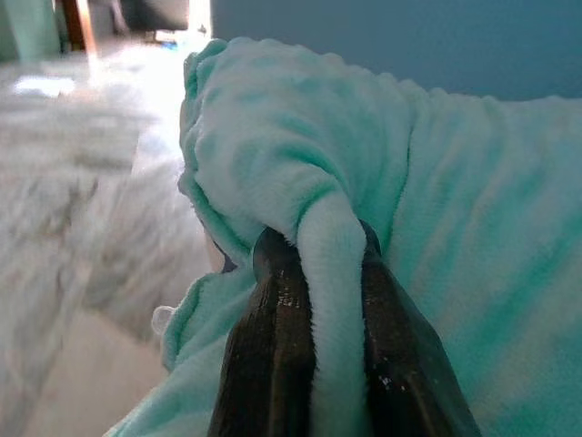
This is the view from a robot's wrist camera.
Could you estimate how far the spot at 126,223 is from the camera? 93.6 cm.
How far is the spot at 242,322 from the spot at 126,223? 96.7 cm.
From the camera's point of view, is the spot at 390,157 more than 30 cm away? No.
What's the depth to the spot at 269,150? 8.6 cm.
